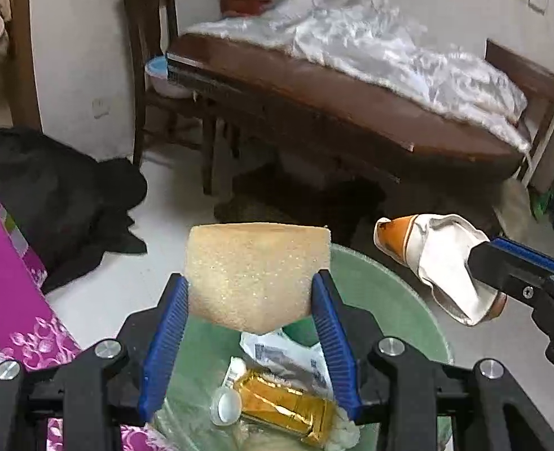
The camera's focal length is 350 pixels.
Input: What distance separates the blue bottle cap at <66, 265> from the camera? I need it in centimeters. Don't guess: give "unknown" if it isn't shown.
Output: unknown
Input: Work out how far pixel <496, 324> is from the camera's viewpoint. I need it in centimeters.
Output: 119.6 centimetres
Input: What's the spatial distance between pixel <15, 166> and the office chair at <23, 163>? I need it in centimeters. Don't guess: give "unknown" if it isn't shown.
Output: unknown
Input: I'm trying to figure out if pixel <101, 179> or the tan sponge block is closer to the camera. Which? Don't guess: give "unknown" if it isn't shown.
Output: the tan sponge block
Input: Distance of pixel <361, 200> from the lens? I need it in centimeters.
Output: 136.0 centimetres
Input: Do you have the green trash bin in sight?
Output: yep
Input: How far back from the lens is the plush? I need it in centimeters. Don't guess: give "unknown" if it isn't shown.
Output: unknown
